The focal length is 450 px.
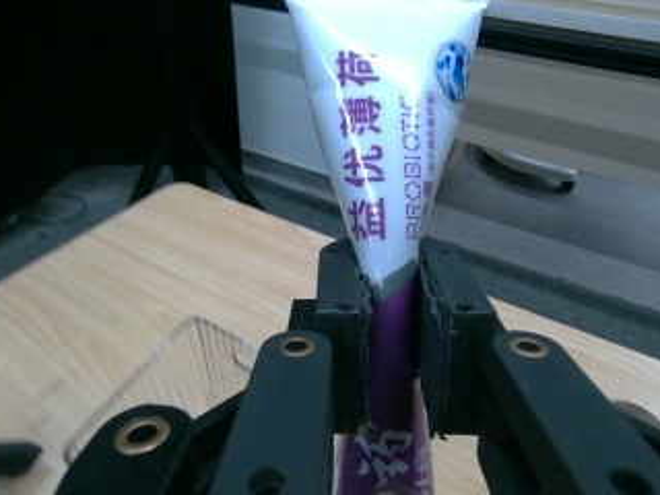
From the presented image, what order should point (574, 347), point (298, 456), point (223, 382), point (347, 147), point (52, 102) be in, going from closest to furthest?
point (298, 456), point (347, 147), point (223, 382), point (574, 347), point (52, 102)

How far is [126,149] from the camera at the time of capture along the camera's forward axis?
162.2 cm

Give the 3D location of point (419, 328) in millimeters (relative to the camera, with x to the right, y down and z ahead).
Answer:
(18, 17, 91)

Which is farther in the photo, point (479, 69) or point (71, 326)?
point (479, 69)

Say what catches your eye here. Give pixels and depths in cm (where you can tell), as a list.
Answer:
- clear box (166, 380)
- tube (384, 174): 8.5 cm

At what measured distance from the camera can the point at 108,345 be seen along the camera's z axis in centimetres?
38.4

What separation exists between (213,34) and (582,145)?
3.482ft

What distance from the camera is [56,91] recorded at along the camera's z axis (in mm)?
1339

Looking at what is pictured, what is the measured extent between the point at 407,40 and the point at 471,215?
1.57 metres

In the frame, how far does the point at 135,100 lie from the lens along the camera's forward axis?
153.6 cm

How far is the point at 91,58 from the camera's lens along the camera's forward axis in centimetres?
137.9

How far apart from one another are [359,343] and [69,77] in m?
1.58

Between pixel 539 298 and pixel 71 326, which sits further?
pixel 539 298

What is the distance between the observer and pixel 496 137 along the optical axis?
1.27m

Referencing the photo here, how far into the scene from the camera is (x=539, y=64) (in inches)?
43.99

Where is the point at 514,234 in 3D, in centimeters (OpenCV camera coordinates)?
(62.5, -4.5, 149.4)

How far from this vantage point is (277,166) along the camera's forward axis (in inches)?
66.14

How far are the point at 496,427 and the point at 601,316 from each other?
1361 mm
